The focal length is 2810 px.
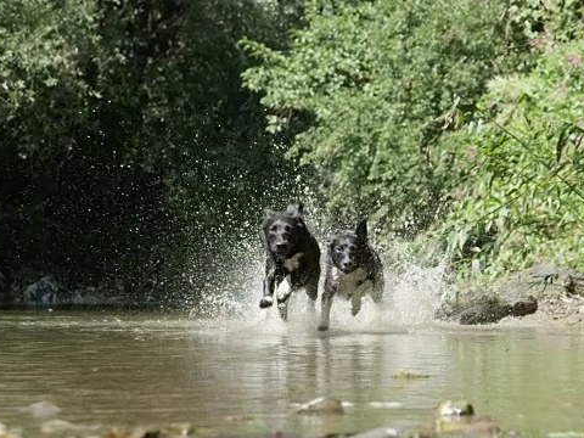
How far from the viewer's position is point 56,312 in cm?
3780

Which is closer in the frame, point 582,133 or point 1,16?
point 582,133

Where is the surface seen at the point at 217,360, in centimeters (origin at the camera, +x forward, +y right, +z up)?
(1736, -46, -88)

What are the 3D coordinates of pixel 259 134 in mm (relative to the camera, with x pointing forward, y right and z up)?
(60933, -699, 1833)

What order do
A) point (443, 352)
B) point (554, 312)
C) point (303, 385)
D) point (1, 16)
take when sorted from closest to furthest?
point (303, 385), point (443, 352), point (554, 312), point (1, 16)

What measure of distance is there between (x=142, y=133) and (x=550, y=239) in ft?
116

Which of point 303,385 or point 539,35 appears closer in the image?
point 303,385

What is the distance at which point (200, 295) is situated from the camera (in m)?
52.7

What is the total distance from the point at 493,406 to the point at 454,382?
2161 mm

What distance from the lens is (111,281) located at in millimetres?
62810

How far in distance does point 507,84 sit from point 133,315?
5.81 m

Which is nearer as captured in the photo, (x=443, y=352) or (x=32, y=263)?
(x=443, y=352)

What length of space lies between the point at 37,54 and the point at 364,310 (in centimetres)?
2308

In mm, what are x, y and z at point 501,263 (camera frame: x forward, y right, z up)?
(27824, 2076, -439)

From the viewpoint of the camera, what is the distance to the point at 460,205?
2627 centimetres

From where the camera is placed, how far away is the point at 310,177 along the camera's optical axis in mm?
54851

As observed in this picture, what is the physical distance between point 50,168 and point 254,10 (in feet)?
19.1

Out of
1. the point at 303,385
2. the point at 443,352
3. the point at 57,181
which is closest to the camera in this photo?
the point at 303,385

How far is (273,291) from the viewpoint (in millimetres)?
26864

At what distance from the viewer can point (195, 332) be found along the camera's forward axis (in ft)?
79.0

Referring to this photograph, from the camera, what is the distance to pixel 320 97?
48707mm

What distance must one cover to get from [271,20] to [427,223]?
742 inches

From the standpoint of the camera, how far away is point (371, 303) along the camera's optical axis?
28.4m
